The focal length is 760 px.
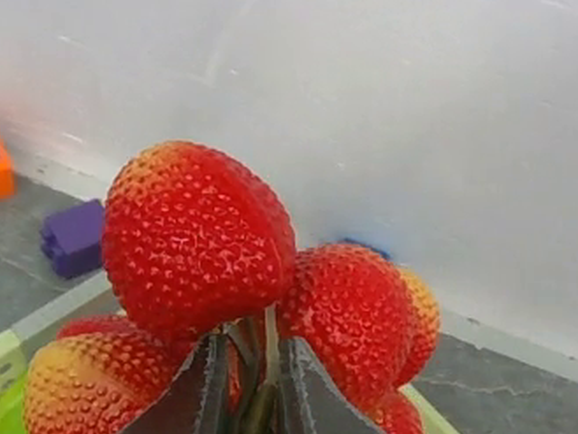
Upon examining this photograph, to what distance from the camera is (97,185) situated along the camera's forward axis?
1.785 ft

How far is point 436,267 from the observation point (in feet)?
1.750

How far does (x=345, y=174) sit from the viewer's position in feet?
1.610

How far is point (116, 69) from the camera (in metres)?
0.477

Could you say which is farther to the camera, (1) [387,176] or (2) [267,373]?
(1) [387,176]

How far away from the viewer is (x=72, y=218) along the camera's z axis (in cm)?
47.8

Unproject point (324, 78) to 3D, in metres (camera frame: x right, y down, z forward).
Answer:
(0.020, -0.078, 0.440)

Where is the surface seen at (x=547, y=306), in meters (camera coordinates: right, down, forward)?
(0.179, 0.063, 0.531)

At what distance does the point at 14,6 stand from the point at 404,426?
1.303ft

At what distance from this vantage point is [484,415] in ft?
1.634

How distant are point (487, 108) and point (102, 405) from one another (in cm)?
32.7

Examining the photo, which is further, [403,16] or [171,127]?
[171,127]

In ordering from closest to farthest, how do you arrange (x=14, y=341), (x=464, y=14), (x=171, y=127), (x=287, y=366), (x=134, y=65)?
(x=287, y=366) < (x=14, y=341) < (x=464, y=14) < (x=134, y=65) < (x=171, y=127)

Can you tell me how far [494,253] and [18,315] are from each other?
0.310 m

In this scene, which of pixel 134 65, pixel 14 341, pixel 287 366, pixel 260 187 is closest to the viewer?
pixel 287 366

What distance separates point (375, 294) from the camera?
0.156 metres

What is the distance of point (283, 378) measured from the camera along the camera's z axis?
11.7 centimetres

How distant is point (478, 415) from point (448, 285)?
0.310 ft

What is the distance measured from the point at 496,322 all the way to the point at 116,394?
450 mm

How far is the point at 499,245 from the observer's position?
49.9cm

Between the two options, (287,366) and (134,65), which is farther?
(134,65)

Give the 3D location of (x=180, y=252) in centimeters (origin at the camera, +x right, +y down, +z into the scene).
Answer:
(-2.0, 0.6, 13.5)

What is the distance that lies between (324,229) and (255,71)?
13.3 centimetres
